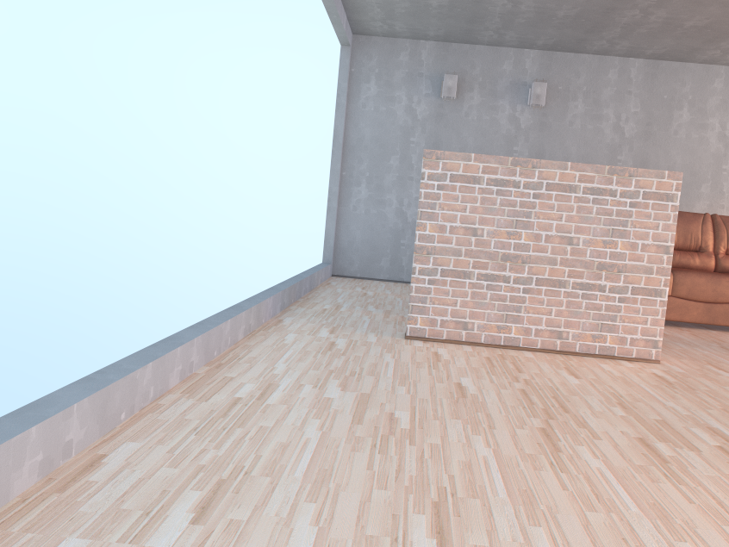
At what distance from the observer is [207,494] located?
5.78ft

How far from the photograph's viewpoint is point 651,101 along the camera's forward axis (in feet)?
25.0

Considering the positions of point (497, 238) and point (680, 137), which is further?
point (680, 137)

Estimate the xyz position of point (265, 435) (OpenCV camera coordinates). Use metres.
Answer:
(-0.29, 0.48, 2.25)

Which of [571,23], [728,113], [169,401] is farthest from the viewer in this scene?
[728,113]

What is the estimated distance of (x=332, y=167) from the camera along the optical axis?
7782 millimetres

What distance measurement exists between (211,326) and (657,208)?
247 cm

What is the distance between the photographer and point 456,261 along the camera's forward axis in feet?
13.8

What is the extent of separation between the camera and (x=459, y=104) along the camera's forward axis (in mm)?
7742

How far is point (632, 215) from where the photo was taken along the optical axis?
4.14 metres

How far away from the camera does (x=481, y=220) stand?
420 cm

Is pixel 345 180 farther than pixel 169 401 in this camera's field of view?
Yes

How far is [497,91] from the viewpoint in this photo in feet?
25.3

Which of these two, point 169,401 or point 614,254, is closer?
point 169,401

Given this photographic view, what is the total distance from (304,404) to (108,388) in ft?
2.42

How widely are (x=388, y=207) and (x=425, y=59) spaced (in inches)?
60.6

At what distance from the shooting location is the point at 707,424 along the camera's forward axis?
9.41ft

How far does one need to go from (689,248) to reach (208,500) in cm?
596

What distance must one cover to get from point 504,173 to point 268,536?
9.77ft

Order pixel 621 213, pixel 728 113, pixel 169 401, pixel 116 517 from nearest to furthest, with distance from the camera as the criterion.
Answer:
pixel 116 517, pixel 169 401, pixel 621 213, pixel 728 113

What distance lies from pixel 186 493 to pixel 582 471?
111 centimetres

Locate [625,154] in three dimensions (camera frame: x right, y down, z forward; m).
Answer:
(2.64, -1.20, 7.67)

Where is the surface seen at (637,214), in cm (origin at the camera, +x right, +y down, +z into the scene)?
(149, -32, 414)
